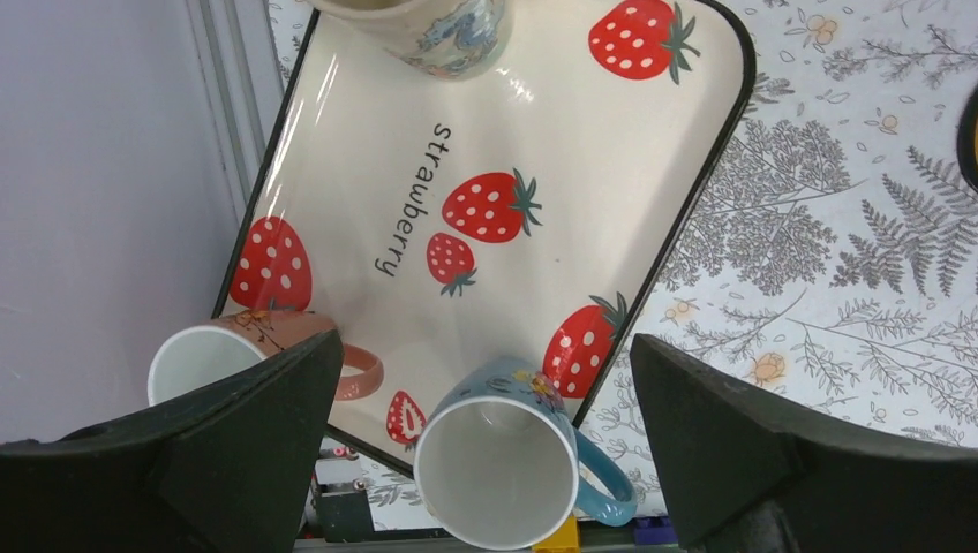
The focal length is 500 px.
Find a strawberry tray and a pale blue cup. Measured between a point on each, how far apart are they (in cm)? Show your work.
Strawberry tray: at (469, 206), depth ≈ 33.0 cm
Pale blue cup: at (504, 448), depth ≈ 32.0 cm
Offset in the image plane ≈ 15.9 cm
Depth offset = 33.0 − 32.0 = 1.0 cm
Straight-line distance = √(offset in the image plane² + depth offset²) = √(15.9² + 1.0²) = 15.9 cm
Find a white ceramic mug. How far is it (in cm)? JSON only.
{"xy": [446, 35], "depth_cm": 21.7}
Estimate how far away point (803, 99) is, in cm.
29.2
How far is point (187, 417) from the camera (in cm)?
8.1
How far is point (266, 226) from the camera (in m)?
0.35
